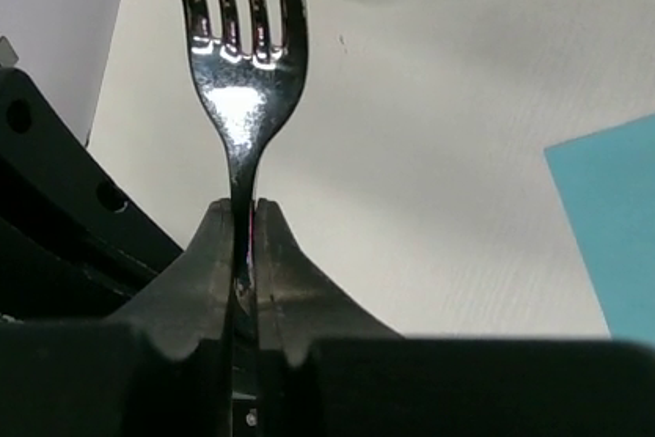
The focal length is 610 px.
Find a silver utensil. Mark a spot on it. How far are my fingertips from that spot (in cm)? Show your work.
Where the fingertips would meet: at (246, 219), depth: about 14.9 cm
Silver utensil: at (247, 87), depth: about 12.0 cm
Forward = object depth - fingertip depth = 12.0 - 14.9 = -2.9 cm
Right of the fingertips: about 0.1 cm
Down from the fingertips: about -2.9 cm
Total distance = sqrt(forward^2 + right^2 + down^2) = sqrt((-2.9)^2 + 0.1^2 + (-2.9)^2) = 4.1 cm
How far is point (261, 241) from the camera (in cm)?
11.6
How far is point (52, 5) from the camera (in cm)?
67.8
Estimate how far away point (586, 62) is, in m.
0.366
